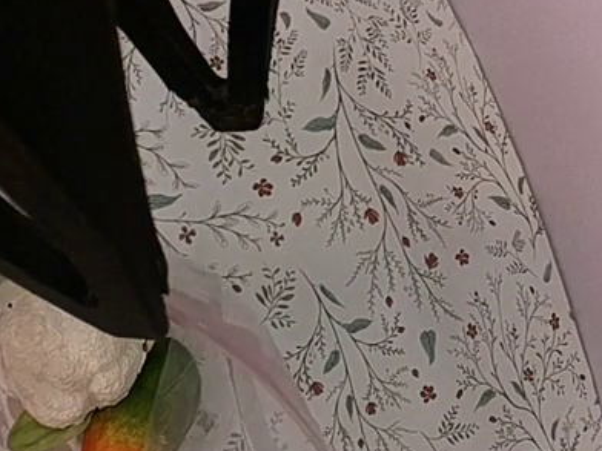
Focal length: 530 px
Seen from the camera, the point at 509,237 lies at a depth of 0.54 metres.
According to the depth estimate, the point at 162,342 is 0.34 metres from the camera.
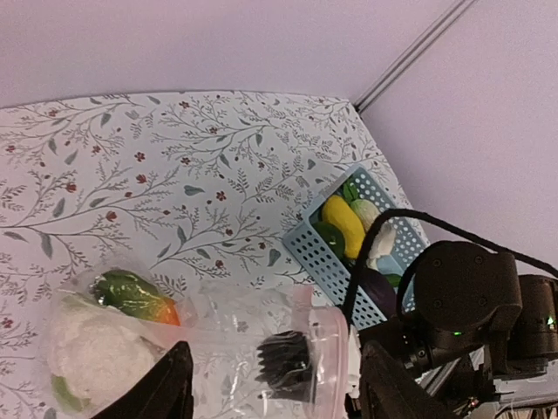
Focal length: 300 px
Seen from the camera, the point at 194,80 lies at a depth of 0.51 metres.
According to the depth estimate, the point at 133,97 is 0.46 metres from the camera.
